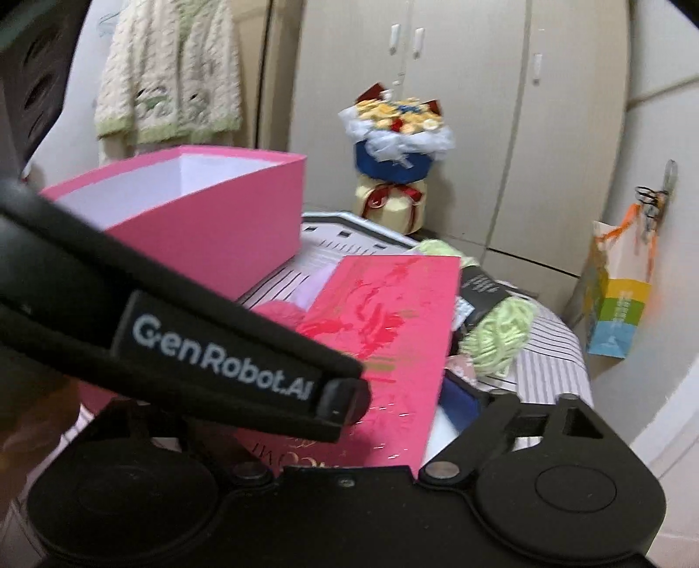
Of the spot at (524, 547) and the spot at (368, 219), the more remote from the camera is the spot at (368, 219).
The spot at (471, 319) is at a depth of 20.8 cm.
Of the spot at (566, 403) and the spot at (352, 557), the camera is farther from the spot at (566, 403).
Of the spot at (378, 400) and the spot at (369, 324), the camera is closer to the spot at (378, 400).
